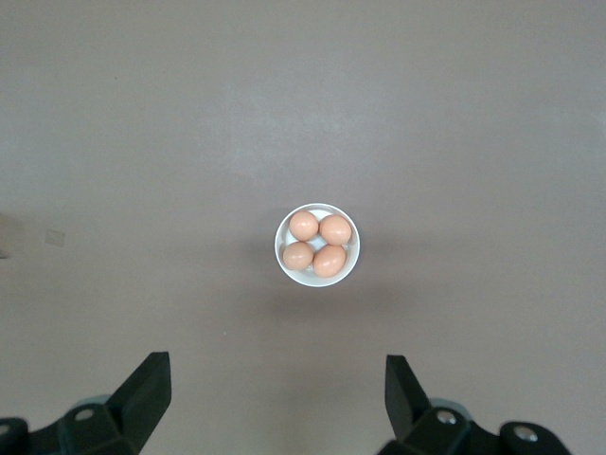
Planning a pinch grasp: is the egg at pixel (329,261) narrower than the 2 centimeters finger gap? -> no
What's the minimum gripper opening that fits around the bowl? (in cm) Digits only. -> 12.1
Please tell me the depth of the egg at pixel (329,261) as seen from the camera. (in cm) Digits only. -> 52.2
